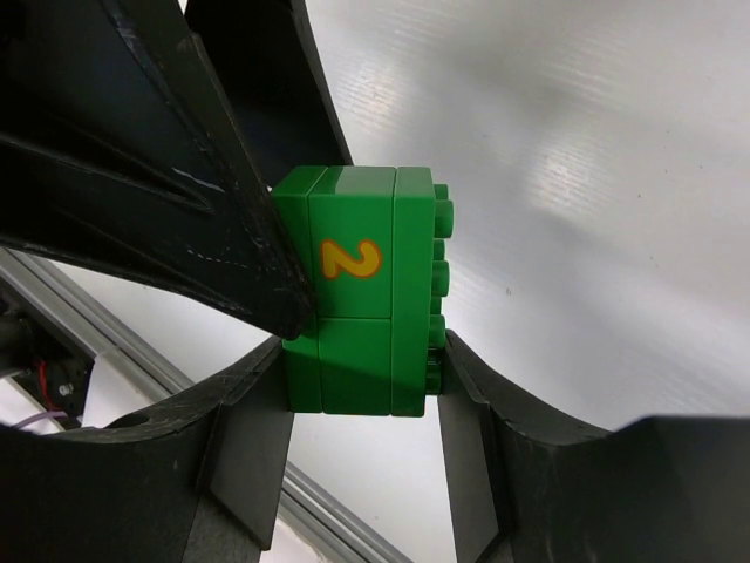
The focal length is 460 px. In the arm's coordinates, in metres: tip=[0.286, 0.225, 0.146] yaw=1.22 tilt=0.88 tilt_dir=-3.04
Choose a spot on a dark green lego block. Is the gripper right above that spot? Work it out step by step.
Dark green lego block: pixel (352, 316)
Where the gripper would land: (367, 337)
Error right in the image ~ 0.012 m (measured parallel to the ground, though from here the point appears left of the landing spot)
Error up in the image ~ 0.013 m
Image right, in the arm's axes = (cos(yaw), sin(yaw)) = (cos(1.22), sin(1.22)) = (0.344, 0.939)
Image up, in the arm's axes = (-sin(yaw), cos(yaw)) = (-0.939, 0.344)
Move = error right * image right + error up * image up = 0.012 * (0.344, 0.939) + 0.013 * (-0.939, 0.344) = (-0.008, 0.016) m
New position = tip + move = (0.286, 0.225) + (-0.008, 0.016) = (0.278, 0.241) m
Distance to move = sqrt((-0.008)**2 + 0.016**2) = 0.018 m
Lined up (within 0.02 m)? 0.018 < 0.02, so yes
